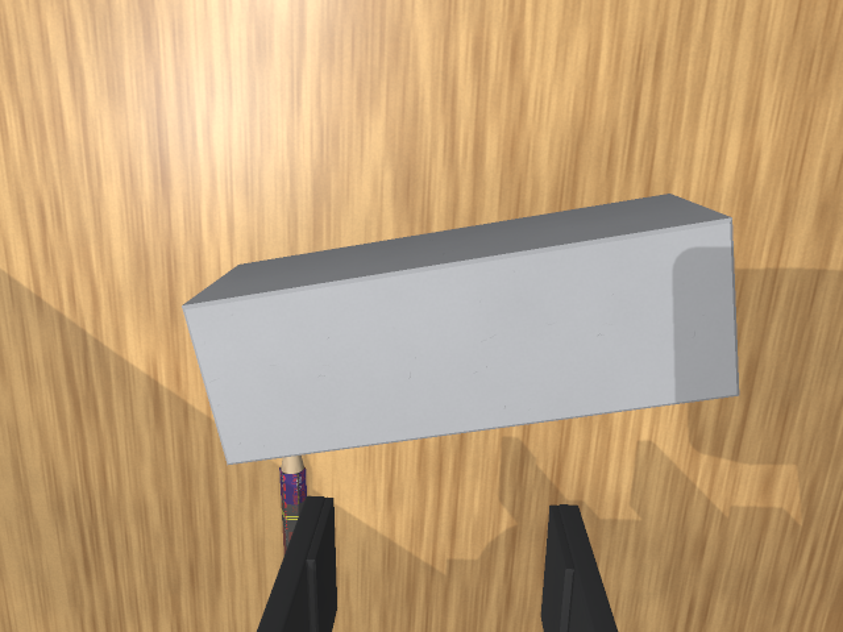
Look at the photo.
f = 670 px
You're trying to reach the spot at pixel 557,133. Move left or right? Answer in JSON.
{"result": "right"}

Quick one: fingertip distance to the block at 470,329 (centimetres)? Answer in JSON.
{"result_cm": 6.8}

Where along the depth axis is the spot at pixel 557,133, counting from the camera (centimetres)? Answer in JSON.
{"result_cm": 19.6}

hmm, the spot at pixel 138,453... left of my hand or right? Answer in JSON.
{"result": "left"}

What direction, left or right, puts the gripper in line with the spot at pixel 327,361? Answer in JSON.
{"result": "left"}

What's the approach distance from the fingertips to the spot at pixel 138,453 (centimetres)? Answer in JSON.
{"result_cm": 11.4}

